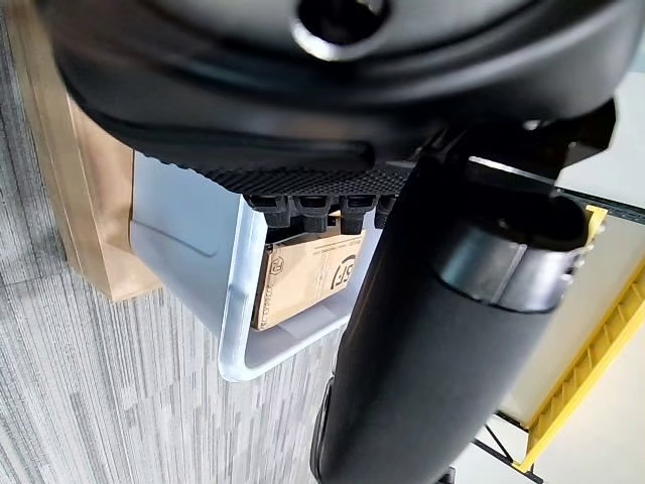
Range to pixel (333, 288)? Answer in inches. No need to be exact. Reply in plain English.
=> Looking through the camera, pixel (333, 288) is about 23 inches away.
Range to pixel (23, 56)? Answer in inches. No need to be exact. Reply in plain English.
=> Looking through the camera, pixel (23, 56) is about 15 inches away.
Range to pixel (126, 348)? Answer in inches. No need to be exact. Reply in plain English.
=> Looking through the camera, pixel (126, 348) is about 28 inches away.
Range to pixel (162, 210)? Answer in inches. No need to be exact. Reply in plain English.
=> Looking through the camera, pixel (162, 210) is about 16 inches away.
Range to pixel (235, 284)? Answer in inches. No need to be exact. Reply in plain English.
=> Looking through the camera, pixel (235, 284) is about 12 inches away.
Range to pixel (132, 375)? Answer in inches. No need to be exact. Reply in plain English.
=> Looking through the camera, pixel (132, 375) is about 30 inches away.
